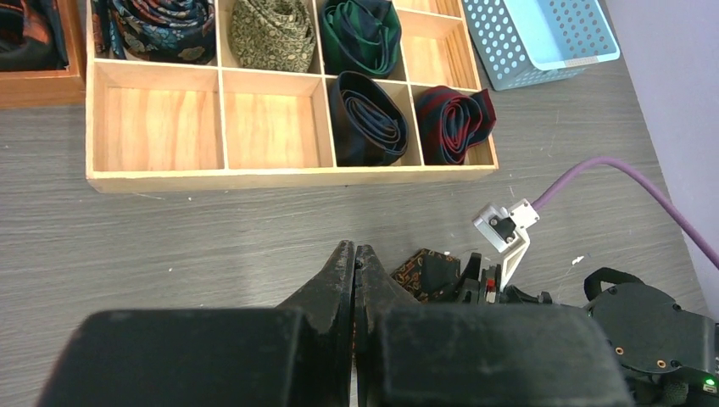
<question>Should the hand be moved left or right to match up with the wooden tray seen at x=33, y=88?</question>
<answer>Left</answer>
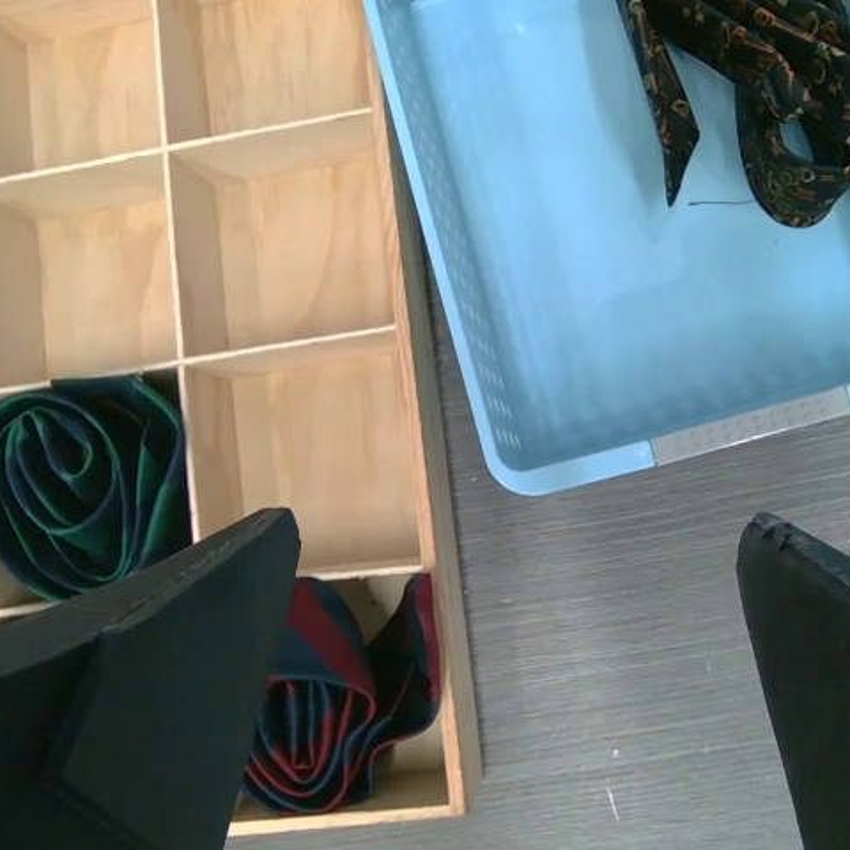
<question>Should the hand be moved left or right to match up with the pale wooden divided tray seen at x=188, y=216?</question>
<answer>Left</answer>
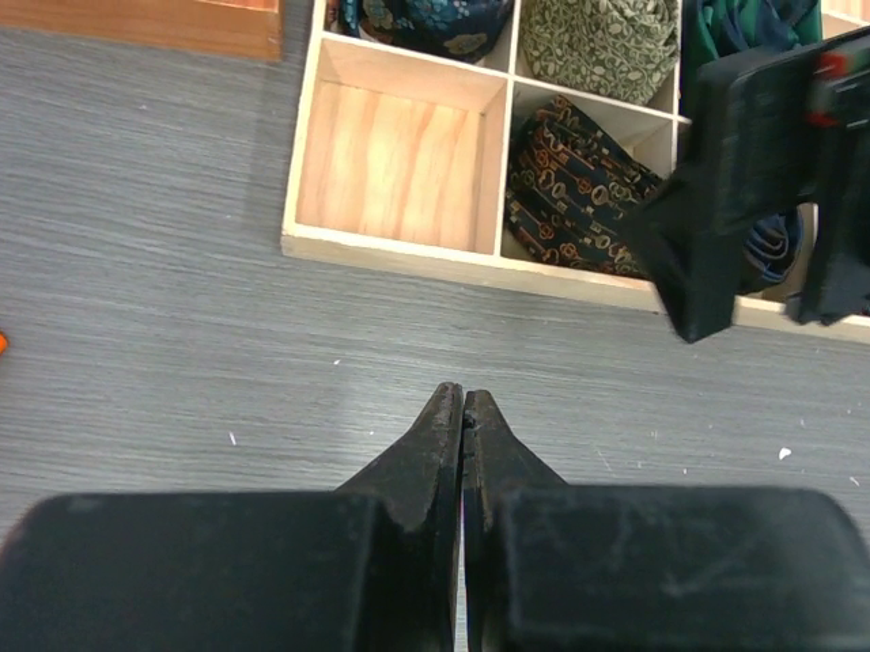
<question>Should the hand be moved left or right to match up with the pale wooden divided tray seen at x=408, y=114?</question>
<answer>Left</answer>
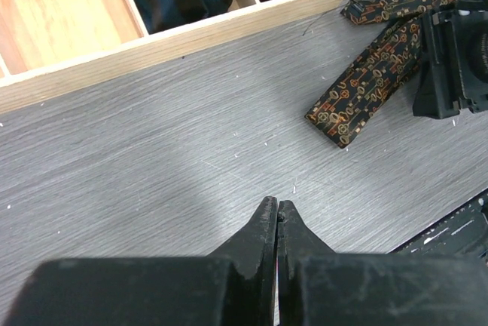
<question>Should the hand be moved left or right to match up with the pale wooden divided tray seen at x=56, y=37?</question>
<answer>Left</answer>
